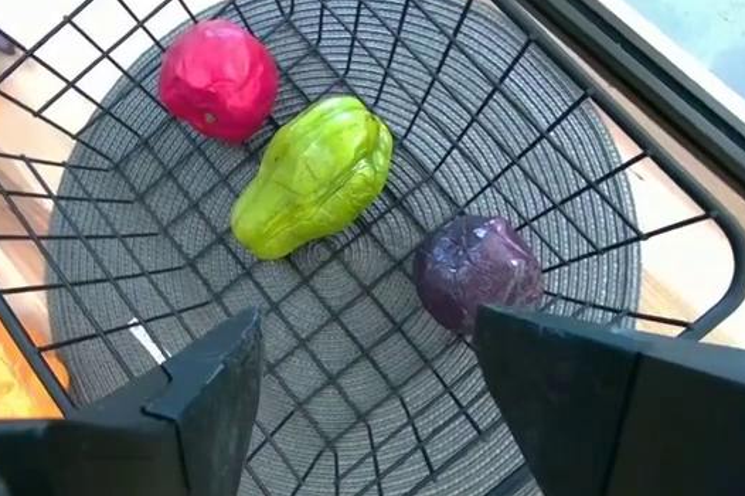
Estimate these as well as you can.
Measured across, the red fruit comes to 0.065 meters.
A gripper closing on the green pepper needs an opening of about 0.063 meters.
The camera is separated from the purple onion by 0.227 meters.
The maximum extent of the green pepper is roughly 0.102 meters.
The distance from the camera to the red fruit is 0.249 meters.
